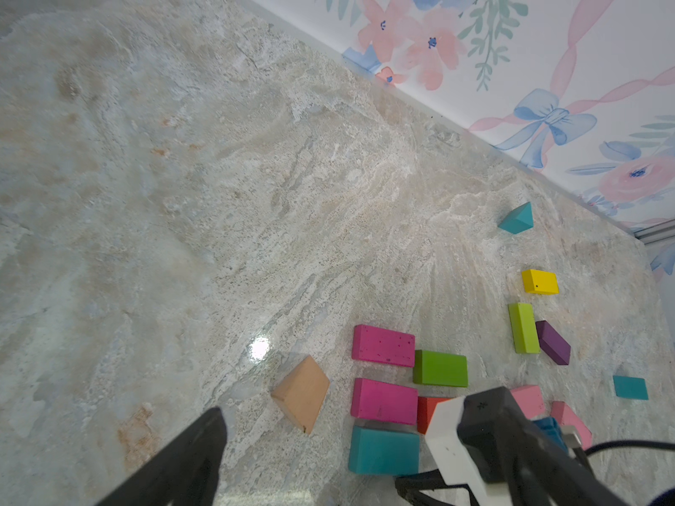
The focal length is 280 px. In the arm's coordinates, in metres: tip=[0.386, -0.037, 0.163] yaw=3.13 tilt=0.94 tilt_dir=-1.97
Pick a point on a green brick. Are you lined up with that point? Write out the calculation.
Green brick: at (439, 368)
Spot straight below the gripper: (284, 397)
Error right in the picture ≈ 0.157 m
Error up in the picture ≈ 0.020 m
Picture right, in the arm's axes = (cos(yaw), sin(yaw)) = (cos(3.13), sin(3.13)) = (-1.000, 0.012)
Picture up, in the arm's axes = (-sin(yaw), cos(yaw)) = (-0.012, -1.000)
Move = error right · picture right + error up · picture up = 0.157 · (-1.000, 0.012) + 0.020 · (-0.012, -1.000) = (-0.157, -0.018) m
Goal = tip + move = (0.386, -0.037) + (-0.157, -0.018) = (0.229, -0.055) m
Length of the move = √((-0.157)² + (-0.018)²) = 0.158 m
Lined up (within 0.02 m)? 0.158 ≥ 0.02, so no
